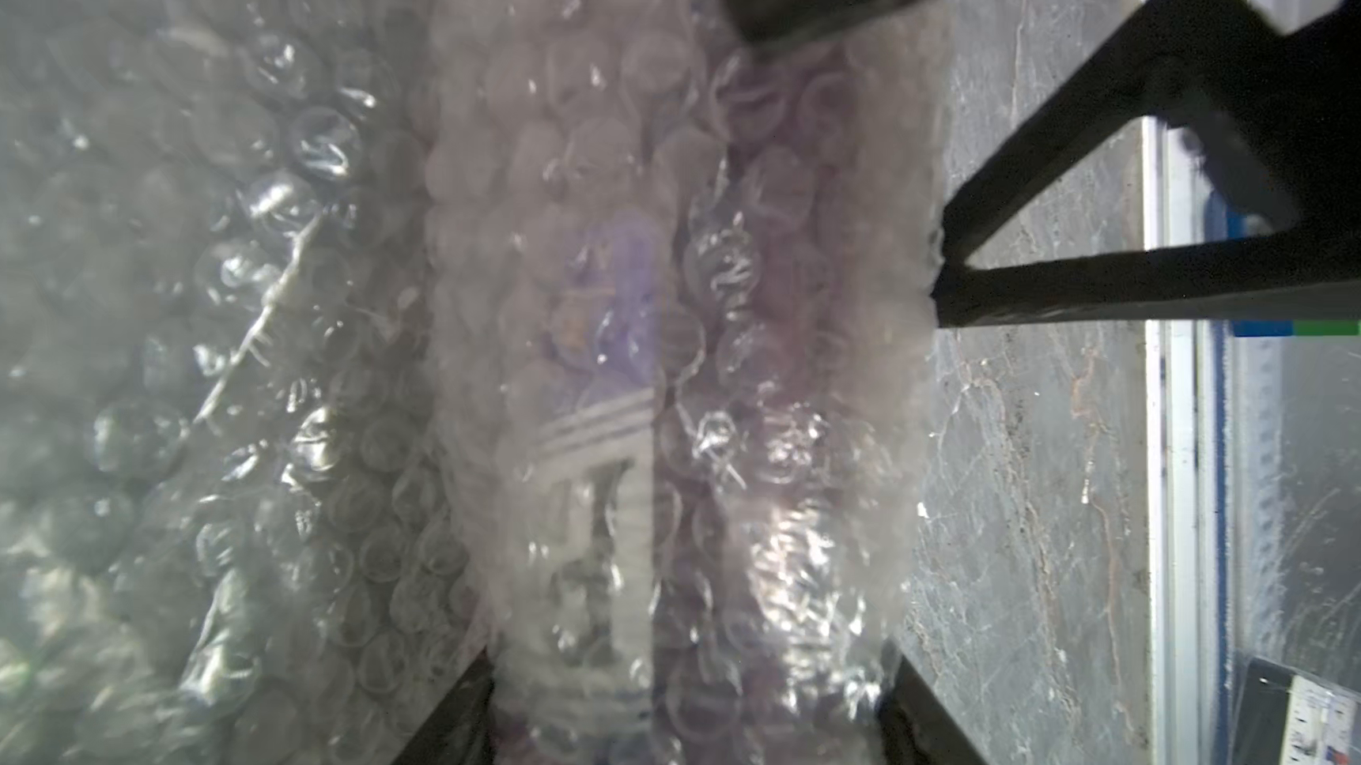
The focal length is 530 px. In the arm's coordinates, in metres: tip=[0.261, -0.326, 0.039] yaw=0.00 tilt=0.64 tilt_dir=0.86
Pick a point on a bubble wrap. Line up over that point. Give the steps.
Bubble wrap: at (177, 325)
Spot straight below the gripper: (638, 612)
Offset right in the picture ≈ -0.076 m
Offset up in the picture ≈ 0.057 m
Picture right, in the arm's axes = (cos(yaw), sin(yaw)) = (cos(0.00), sin(0.00)) = (1.000, 0.000)
Picture up, in the arm's axes = (-sin(yaw), cos(yaw)) = (0.000, 1.000)
Move = offset right × picture right + offset up × picture up = -0.076 × (1.000, 0.000) + 0.057 × (0.000, 1.000) = (-0.076, 0.057) m
Goal = tip + move = (0.261, -0.326) + (-0.076, 0.057) = (0.185, -0.269) m
Length of the move = √((-0.076)² + 0.057²) = 0.095 m
Lined up before moving (within 0.02 m)? 0.095 ≥ 0.02, so no
